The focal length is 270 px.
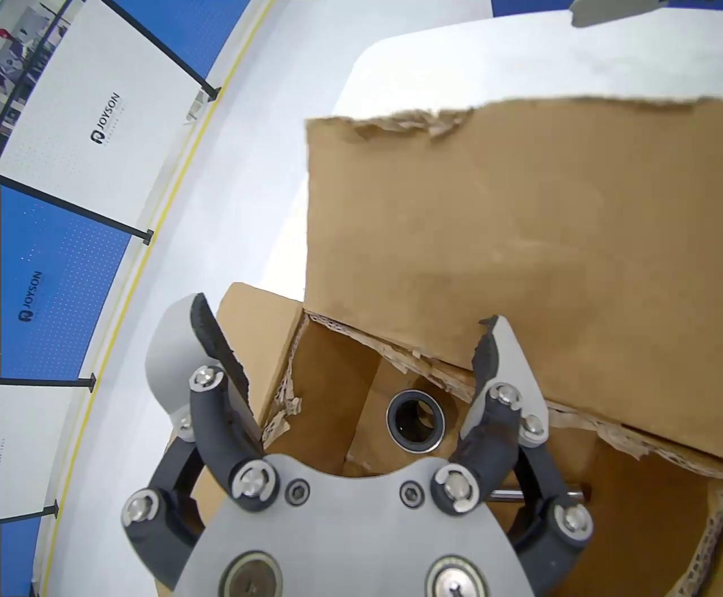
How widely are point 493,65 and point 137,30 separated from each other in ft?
9.18

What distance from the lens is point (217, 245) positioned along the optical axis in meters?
1.73

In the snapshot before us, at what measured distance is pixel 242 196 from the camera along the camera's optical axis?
1.72 metres

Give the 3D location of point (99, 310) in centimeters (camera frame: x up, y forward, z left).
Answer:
(-4.7, 214.8, 209.3)

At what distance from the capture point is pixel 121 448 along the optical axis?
177.4 cm

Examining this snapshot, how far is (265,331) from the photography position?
0.744 ft

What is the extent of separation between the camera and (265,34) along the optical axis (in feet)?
7.09

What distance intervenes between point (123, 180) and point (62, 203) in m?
0.44

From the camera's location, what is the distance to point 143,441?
1.67m

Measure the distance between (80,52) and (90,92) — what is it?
0.26m

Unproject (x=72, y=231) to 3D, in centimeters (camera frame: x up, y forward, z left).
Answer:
(53.6, 185.4, 204.9)

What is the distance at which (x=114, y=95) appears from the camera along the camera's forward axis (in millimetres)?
1785

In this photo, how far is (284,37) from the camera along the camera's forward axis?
1989 millimetres

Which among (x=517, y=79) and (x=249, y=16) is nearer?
(x=517, y=79)

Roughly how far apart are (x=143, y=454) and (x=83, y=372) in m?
1.19

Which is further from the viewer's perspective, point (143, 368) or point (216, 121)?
point (216, 121)

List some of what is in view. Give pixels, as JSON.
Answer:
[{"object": "box", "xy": [508, 226]}]

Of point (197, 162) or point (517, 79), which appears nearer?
point (517, 79)
